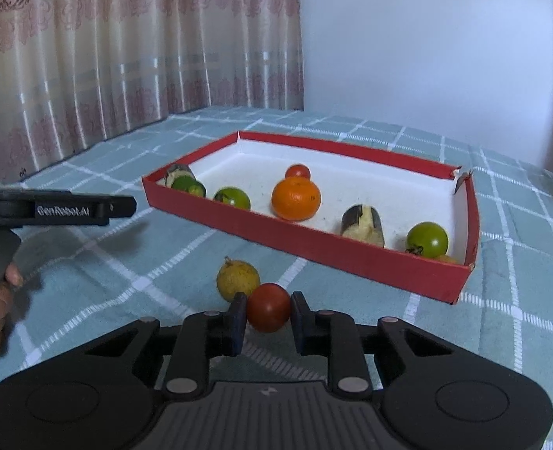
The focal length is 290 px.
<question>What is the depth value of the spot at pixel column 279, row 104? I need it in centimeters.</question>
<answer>approximately 136 centimeters</answer>
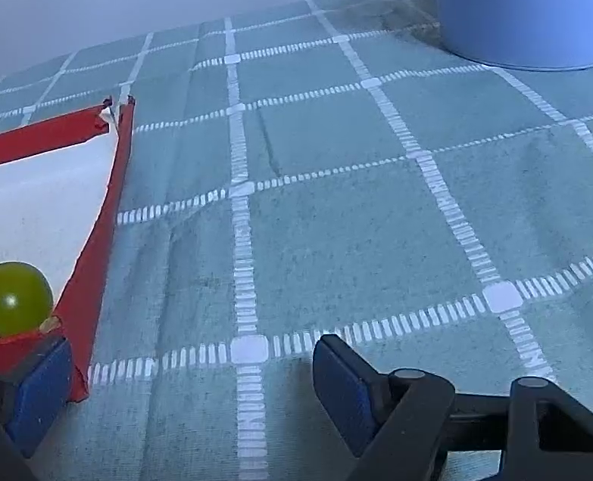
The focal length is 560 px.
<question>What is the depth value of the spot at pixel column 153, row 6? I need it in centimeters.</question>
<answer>approximately 103 centimeters</answer>
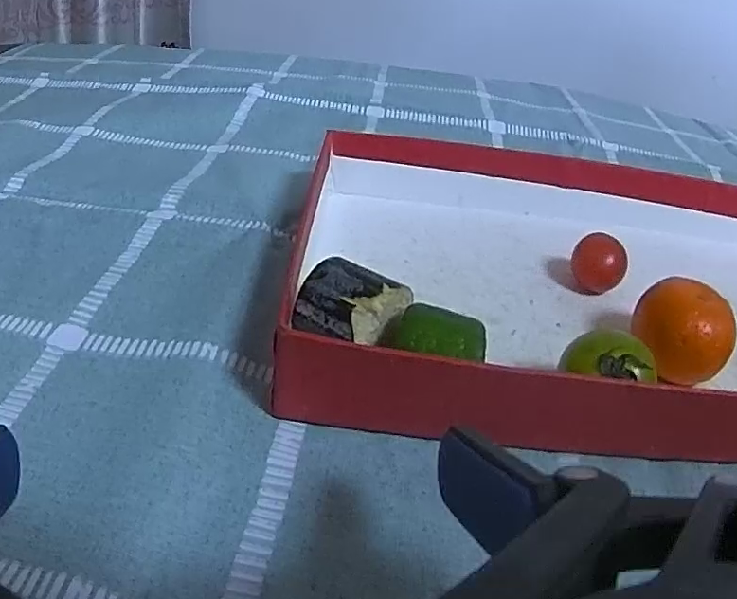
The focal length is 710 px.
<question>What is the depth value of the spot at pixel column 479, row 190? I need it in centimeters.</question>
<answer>approximately 37 centimeters</answer>
